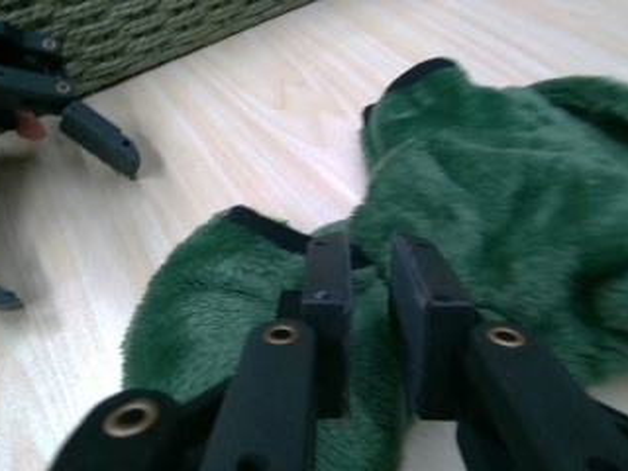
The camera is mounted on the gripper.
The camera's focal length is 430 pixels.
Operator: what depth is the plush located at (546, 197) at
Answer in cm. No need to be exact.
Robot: 13
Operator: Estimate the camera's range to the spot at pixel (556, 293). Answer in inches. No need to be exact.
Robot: 5
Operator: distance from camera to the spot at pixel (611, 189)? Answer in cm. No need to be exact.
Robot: 12
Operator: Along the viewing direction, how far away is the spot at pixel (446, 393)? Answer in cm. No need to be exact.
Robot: 7
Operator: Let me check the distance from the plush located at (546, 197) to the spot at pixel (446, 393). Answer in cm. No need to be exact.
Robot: 8
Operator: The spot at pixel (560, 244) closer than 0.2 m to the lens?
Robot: yes
